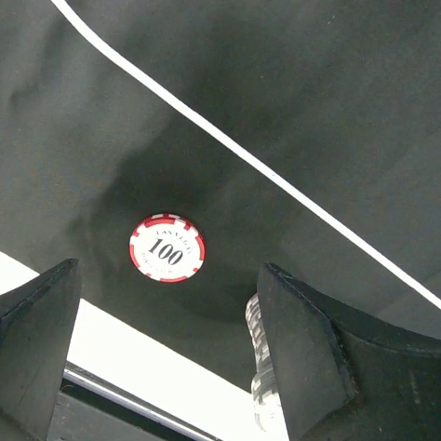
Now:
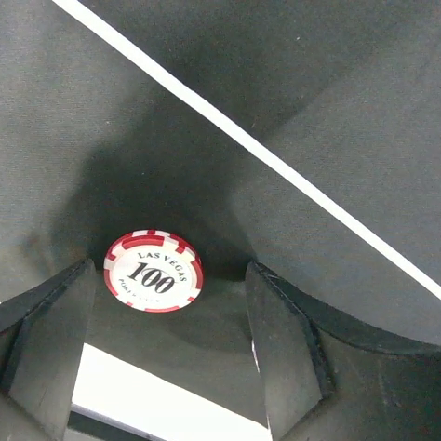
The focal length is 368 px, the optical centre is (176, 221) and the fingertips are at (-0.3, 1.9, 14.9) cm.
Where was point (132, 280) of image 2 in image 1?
[151, 254]
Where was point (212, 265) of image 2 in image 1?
[212, 242]
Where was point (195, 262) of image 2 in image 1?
[199, 238]
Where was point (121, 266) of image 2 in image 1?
[143, 242]
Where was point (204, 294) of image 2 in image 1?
[206, 265]
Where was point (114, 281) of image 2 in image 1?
[137, 254]
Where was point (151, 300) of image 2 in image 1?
[164, 271]
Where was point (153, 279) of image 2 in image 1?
[166, 253]
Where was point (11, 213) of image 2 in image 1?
[64, 202]
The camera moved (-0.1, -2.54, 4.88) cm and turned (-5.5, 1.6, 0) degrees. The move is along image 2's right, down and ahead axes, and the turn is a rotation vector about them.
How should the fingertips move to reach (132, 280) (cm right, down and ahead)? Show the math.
Match in image 1: (151, 254)
Lens distortion: small
With the camera's turn undone = (151, 254) rotated by (5.5, -1.6, 0) degrees = (141, 219)
Parallax in y = 219 - 280 = -61 px
Pixels from centre = 219 - 221 = -2 px
Depth = (focal length * move down - pixels from centre * move ahead) / parallax = (368 * (-2.54) - (-2) * 4.88) / (-61) = (-934.72 - (-9.76)) / (-61) = -924.96 / (-61) = 15.2 cm
Right of the camera = (x - centre x) * depth / focal length = (132 - 176) * 15.2 / 368 = -1.8 cm
Down from the camera = (y - centre y) * depth / focal length = (280 - 221) * 15.2 / 368 = 2.4 cm
Offset = (right, down, depth) - fingertips = (-1.8, 2.4, 15.2) - (-0.3, 1.9, 14.9) = (-1.5, 0.5, 0.3) cm
Between the fingers? yes
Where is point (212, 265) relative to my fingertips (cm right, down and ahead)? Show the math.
Match in image 1: (212, 242)
Lens distortion: small
With the camera's turn undone = (212, 242) rotated by (5.5, -1.6, 0) degrees = (202, 207)
Parallax in y = 207 - 265 = -58 px
Pixels from centre = 207 - 221 = -14 px
Depth = (focal length * move down - pixels from centre * move ahead) / parallax = (368 * (-2.54) - (-14) * 4.88) / (-58) = (-934.72 - (-68.32)) / (-58) = -866.4 / (-58) = 14.9 cm
Right of the camera = (x - centre x) * depth / focal length = (212 - 176) * 14.9 / 368 = 1.5 cm
Down from the camera = (y - centre y) * depth / focal length = (265 - 221) * 14.9 / 368 = 1.8 cm
Offset = (right, down, depth) - fingertips = (1.5, 1.8, 14.9) - (-0.3, 1.9, 14.9) = (1.8, -0.1, 0.0) cm
Between the fingers? yes
